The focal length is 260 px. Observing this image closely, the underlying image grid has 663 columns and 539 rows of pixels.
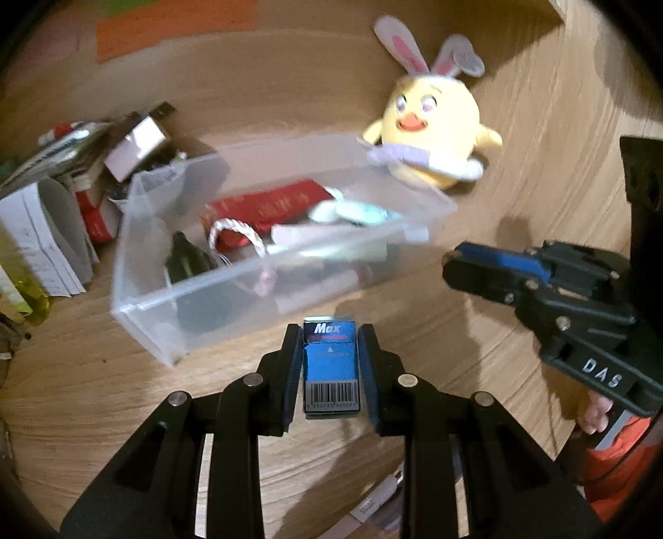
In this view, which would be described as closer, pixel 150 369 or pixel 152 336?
pixel 152 336

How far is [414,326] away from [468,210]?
0.242m

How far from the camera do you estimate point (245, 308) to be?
154 millimetres

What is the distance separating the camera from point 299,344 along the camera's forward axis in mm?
109

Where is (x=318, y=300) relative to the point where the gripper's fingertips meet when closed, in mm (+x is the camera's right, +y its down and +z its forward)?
(-10, -10, 67)

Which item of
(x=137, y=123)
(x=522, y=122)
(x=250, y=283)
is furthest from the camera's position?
(x=522, y=122)

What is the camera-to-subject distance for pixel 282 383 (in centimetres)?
7.9

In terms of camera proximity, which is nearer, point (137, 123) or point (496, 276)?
point (496, 276)

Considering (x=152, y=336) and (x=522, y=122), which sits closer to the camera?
(x=152, y=336)

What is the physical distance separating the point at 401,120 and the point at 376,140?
83mm

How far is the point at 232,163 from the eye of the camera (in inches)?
8.89

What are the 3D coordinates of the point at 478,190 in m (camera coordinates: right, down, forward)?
(0.242, -0.129, 0.354)

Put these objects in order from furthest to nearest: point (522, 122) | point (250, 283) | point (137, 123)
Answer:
1. point (522, 122)
2. point (137, 123)
3. point (250, 283)

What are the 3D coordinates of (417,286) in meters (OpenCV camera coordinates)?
(0.080, 0.017, 0.229)

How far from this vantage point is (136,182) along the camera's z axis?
0.169 meters

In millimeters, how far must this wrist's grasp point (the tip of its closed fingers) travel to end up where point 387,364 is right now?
47

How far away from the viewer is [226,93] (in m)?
0.248

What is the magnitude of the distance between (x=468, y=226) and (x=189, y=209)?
349 mm

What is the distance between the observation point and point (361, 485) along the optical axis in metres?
0.114

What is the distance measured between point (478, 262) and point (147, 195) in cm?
27.7

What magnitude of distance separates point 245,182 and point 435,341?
0.793 ft

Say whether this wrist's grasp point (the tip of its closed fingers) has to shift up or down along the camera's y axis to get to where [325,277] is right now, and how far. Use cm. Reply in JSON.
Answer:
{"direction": "up", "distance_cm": 2.9}

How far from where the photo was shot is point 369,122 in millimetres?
372

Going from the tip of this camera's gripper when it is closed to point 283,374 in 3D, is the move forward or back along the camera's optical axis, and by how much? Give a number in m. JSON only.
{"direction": "back", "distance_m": 0.047}

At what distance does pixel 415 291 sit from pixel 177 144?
13.39 inches

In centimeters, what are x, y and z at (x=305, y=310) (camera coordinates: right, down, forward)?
(-2.1, 3.3, 19.9)

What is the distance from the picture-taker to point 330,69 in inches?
11.02
